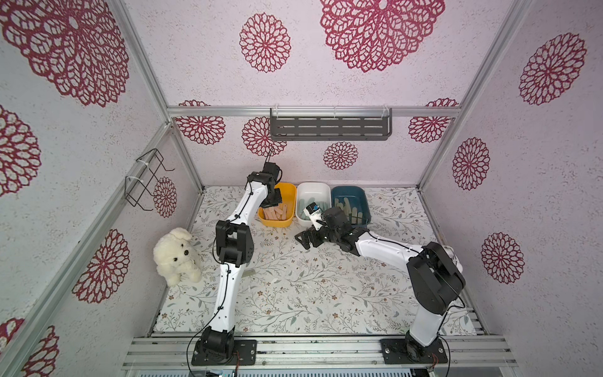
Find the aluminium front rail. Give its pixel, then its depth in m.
(186, 350), 0.700 m
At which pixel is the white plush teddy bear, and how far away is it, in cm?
(176, 255), 78.5 cm
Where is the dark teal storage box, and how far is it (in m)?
(357, 196), 1.163 m
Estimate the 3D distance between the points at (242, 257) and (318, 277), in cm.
37.3
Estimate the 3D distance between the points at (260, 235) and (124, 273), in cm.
49.3
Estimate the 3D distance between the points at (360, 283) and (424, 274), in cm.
45.6
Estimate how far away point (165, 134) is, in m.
0.908
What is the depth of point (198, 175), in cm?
121.5
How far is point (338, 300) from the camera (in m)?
0.865
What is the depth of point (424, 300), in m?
0.509
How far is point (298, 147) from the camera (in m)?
1.105
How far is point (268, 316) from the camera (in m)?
0.827
